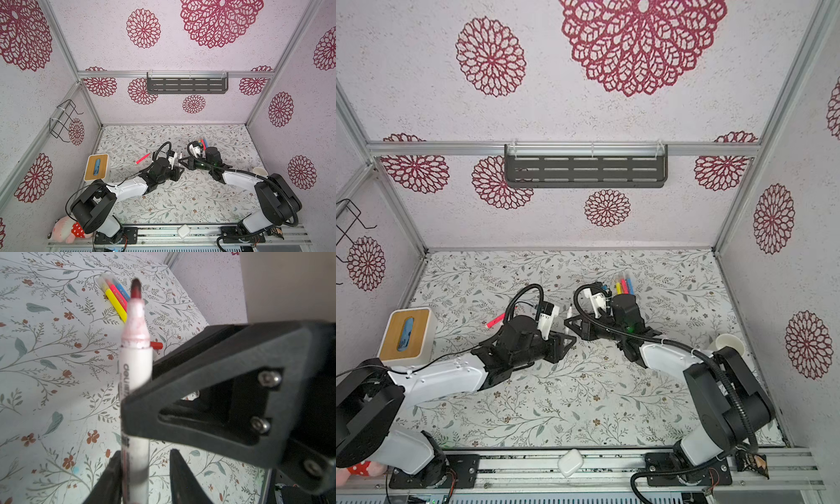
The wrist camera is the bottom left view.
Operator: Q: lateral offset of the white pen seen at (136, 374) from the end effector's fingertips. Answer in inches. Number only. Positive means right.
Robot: -0.2
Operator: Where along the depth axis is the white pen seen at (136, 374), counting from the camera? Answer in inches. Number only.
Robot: 2.5
